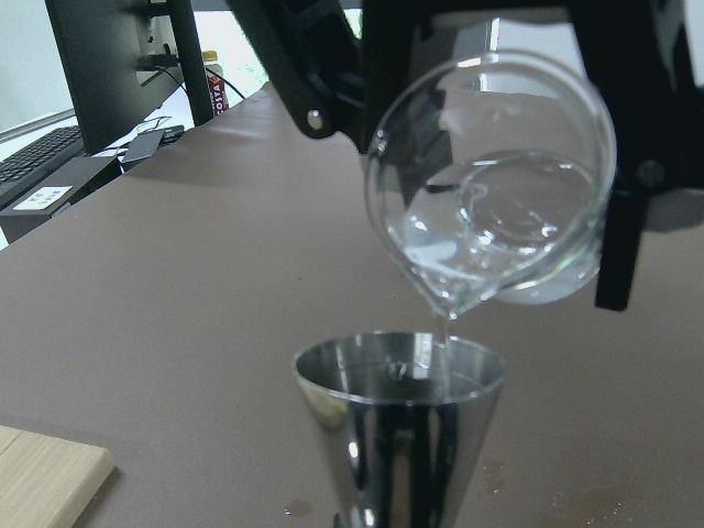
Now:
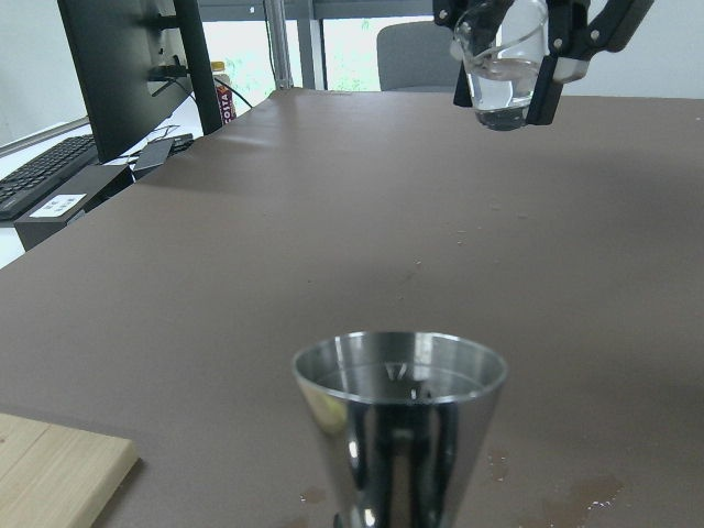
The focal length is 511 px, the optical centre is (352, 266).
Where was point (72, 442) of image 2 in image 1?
[44, 450]
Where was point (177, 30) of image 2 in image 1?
[167, 17]
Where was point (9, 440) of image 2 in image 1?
out of view
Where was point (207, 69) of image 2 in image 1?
[198, 57]
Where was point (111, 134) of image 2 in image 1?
[98, 126]
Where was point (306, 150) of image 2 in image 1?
[299, 142]
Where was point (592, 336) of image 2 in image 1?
[591, 338]
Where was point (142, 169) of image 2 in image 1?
[131, 161]
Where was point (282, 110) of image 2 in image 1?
[275, 101]
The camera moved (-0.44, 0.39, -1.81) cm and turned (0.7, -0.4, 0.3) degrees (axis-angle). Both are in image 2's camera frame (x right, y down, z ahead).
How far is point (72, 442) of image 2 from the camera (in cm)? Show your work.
Match in image 1: (44, 450)
Lens distortion: small
With the camera's turn undone = (44, 450) rotated by (-0.7, 0.4, -0.3) degrees = (48, 458)
Disparity in x = 48 − 72 = -24 px
Pixels from centre = 48 − 352 = -304 px
Depth = (focal length × move right − pixels from centre × move ahead) / disparity = (511 × (-0.44) − (-304) × (-1.81)) / (-24) = (-224.84 − 550.24) / (-24) = -775.08 / (-24) = 32.3 cm
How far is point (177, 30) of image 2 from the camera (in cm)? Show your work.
Match in image 1: (167, 17)
Lens distortion: small
With the camera's turn undone = (167, 17) rotated by (-0.7, 0.4, -0.3) degrees = (171, 26)
Disparity in x = 171 − 177 = -6 px, too small to triangulate
Estimated depth ≈ 100.8 cm
